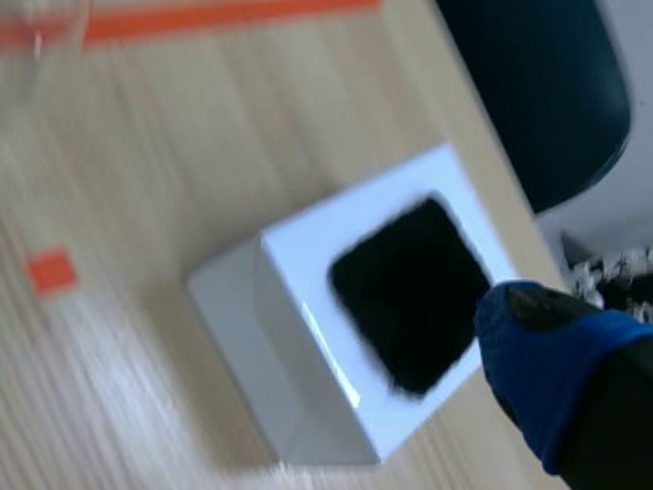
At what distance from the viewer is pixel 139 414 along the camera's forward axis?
27.4cm

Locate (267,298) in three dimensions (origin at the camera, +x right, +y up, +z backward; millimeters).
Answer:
(-26, -24, -265)

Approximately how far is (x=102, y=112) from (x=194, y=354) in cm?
13.4

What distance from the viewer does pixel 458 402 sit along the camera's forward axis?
40.7cm

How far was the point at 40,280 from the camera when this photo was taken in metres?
0.264

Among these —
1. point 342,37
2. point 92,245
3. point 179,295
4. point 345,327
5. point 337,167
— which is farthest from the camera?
point 342,37

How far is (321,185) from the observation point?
0.385 metres

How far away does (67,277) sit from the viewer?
0.271 metres

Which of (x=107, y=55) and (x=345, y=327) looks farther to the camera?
(x=107, y=55)

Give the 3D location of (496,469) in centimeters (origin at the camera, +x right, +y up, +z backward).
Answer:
(11.8, -15.6, -41.3)

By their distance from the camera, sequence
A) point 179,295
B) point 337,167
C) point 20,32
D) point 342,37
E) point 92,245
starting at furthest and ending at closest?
point 342,37 > point 337,167 > point 179,295 > point 92,245 > point 20,32

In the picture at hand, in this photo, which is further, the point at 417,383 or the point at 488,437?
the point at 488,437

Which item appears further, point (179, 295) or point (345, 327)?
point (179, 295)

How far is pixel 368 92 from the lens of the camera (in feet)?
1.435

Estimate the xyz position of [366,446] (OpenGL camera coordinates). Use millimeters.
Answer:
(17, -88, -256)

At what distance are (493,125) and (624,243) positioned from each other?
1.281m

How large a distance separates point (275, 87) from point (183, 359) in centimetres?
18.5

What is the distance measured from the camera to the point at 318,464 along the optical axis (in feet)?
0.946

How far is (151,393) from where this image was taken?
28.0cm

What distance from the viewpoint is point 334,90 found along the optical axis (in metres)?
0.417

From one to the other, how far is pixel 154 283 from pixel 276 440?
0.337 feet

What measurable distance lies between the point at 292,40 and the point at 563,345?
13.94 inches

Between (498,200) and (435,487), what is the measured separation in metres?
0.238
